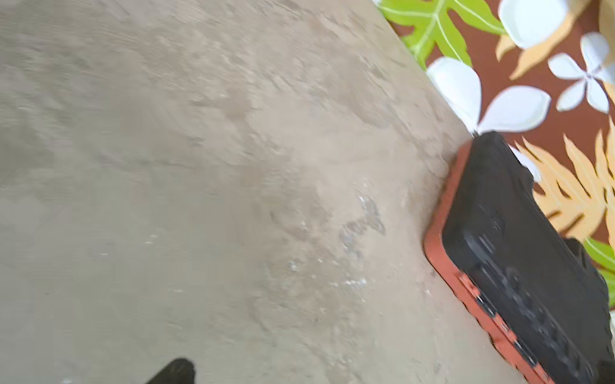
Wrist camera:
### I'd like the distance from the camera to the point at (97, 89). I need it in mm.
approximately 259 mm

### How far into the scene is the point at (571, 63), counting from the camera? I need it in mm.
approximately 436 mm

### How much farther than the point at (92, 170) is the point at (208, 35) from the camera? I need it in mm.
approximately 76 mm

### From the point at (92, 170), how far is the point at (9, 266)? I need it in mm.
approximately 54 mm

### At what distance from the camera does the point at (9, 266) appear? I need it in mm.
approximately 211 mm

